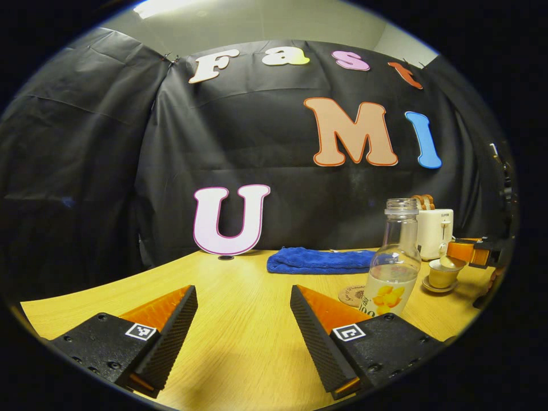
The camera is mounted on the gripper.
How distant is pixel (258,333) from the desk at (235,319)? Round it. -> About 0.05 metres.
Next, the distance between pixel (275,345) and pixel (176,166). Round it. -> That's roughly 0.80 metres.
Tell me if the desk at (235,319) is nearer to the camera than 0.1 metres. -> no
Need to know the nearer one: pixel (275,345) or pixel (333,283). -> Pixel (275,345) is closer to the camera.
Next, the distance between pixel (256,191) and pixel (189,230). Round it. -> 0.33 metres
